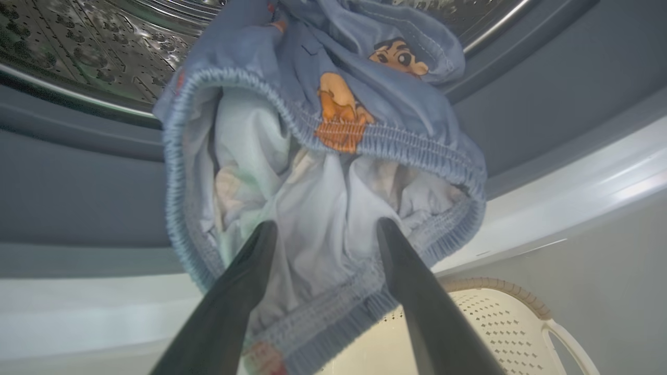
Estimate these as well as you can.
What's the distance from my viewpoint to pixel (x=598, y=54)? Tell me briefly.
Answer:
About 11.6 centimetres from the camera.
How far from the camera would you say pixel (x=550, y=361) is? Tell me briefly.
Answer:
Its depth is about 23.2 centimetres.
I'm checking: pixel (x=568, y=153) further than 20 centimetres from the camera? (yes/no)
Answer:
No
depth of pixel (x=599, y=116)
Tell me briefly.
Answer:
10.9 centimetres, roughly.
